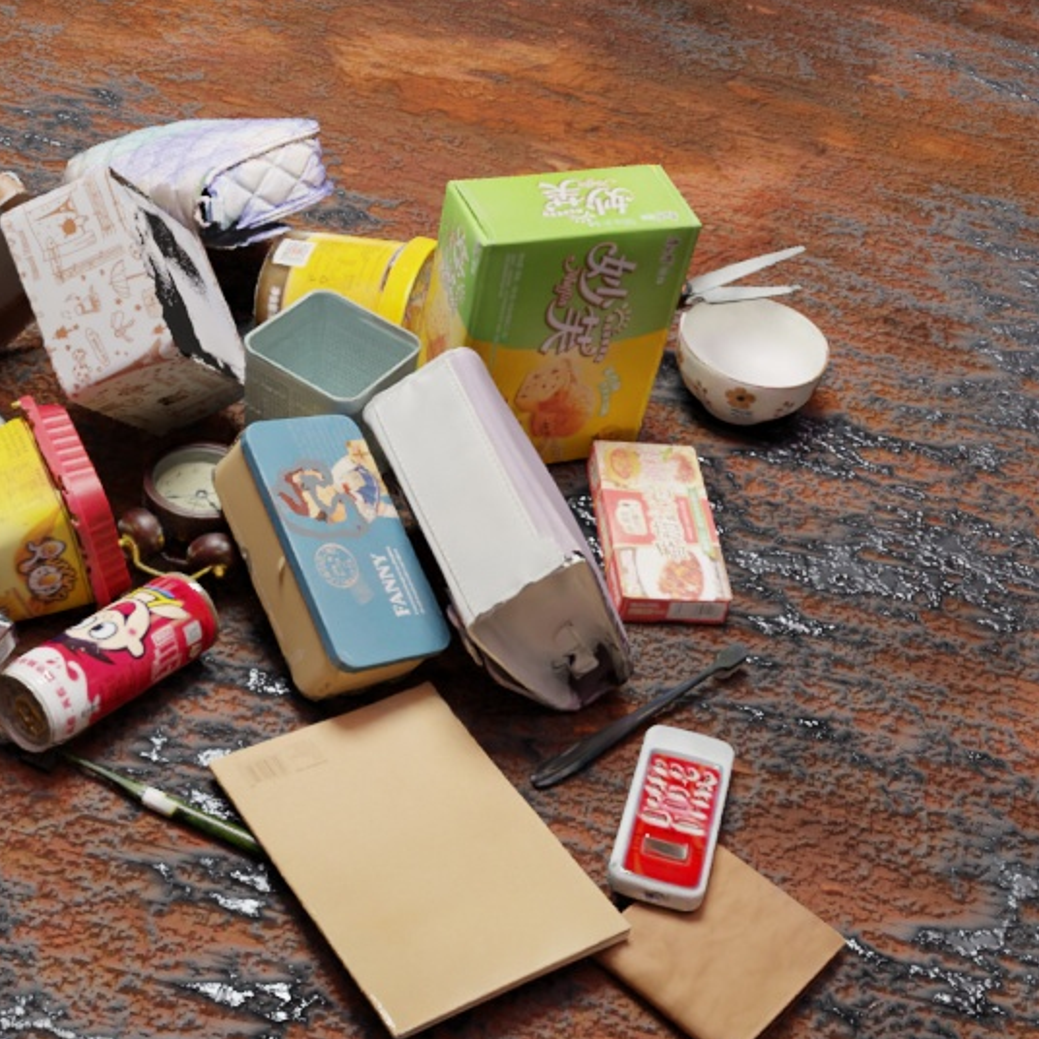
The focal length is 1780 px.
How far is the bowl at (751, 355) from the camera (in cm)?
132.6
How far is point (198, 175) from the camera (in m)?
1.278
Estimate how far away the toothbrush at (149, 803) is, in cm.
98.7
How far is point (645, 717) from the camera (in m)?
1.087
